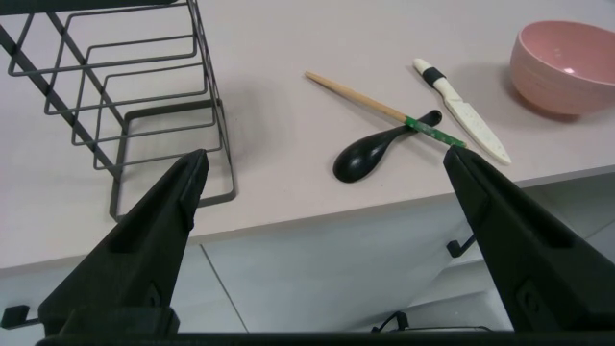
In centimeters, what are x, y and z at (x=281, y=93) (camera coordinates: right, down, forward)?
(-3.3, -11.4, 42.6)

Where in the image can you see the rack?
(144, 96)

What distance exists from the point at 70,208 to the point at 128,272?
30.0 cm

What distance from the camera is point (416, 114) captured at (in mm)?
400

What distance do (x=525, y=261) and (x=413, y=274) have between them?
1.716 ft

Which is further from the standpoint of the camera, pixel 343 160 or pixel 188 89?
pixel 188 89

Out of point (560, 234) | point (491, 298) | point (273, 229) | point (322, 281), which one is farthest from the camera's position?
point (491, 298)

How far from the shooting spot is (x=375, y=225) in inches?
14.32

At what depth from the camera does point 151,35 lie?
53.9 centimetres

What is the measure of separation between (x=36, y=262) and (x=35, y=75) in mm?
163

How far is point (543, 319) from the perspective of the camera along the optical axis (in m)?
0.076

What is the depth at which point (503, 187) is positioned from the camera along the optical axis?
9.9 centimetres

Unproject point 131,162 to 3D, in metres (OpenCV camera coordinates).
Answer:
(-0.180, -0.016, 0.324)

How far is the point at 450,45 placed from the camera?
0.524 meters

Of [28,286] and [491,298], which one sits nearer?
[28,286]

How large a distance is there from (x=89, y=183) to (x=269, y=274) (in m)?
0.233

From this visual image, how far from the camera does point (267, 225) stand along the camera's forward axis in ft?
0.964

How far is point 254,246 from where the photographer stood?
1.121 feet
